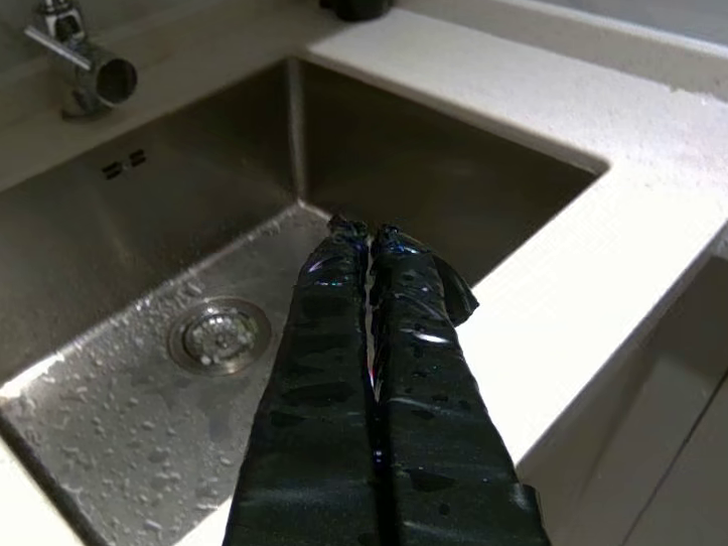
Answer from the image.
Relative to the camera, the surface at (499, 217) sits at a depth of 708mm.
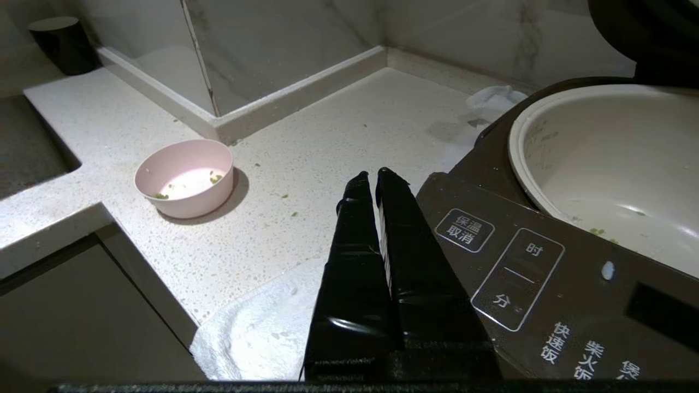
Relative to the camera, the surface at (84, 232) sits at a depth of 483mm.
